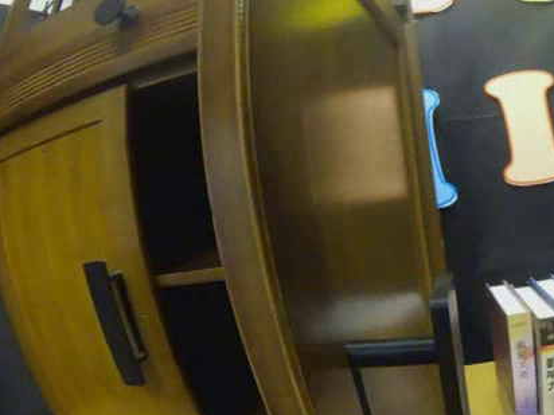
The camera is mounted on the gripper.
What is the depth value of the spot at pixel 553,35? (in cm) 75.4 centimeters
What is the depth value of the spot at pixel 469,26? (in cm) 79.2 centimeters
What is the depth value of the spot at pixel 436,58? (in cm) 80.9 centimeters
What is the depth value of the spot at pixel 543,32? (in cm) 75.9 centimeters
